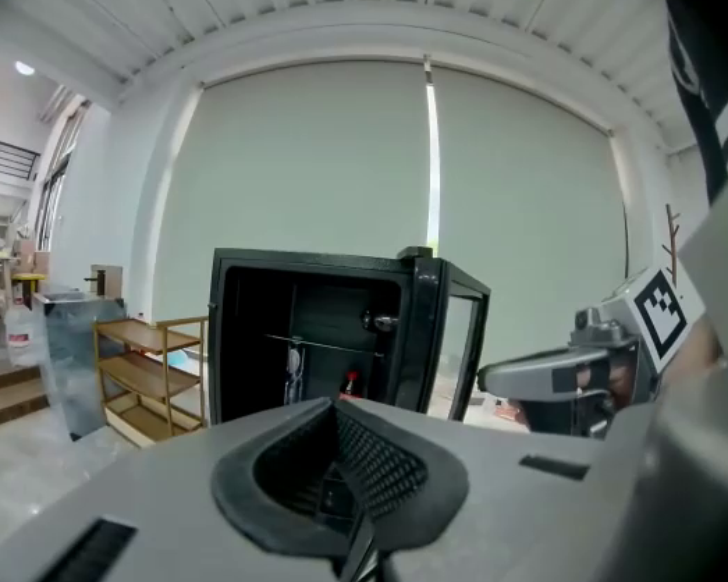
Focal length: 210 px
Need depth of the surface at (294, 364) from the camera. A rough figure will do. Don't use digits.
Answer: sixty centimetres
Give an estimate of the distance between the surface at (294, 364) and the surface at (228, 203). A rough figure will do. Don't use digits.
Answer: one hundred seven centimetres
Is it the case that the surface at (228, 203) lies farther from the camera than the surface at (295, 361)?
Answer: yes
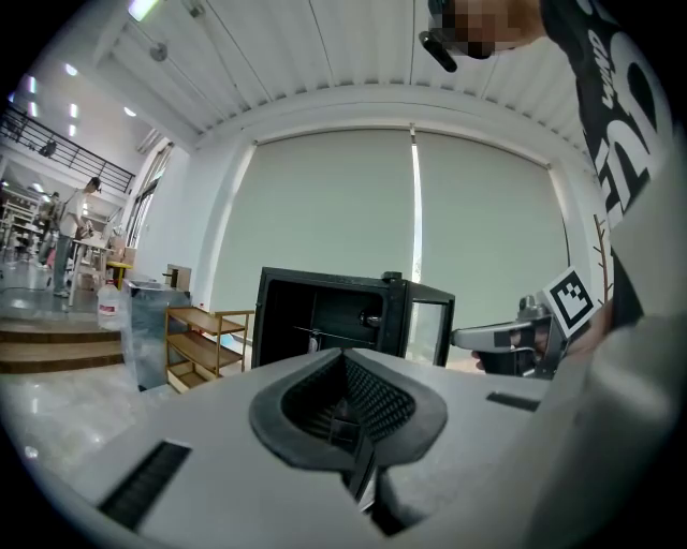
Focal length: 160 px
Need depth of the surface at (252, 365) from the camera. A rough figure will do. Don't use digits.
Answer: forty-two centimetres
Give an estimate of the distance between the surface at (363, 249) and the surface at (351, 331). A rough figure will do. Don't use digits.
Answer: sixty-five centimetres
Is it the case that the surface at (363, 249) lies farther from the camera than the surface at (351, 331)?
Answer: yes
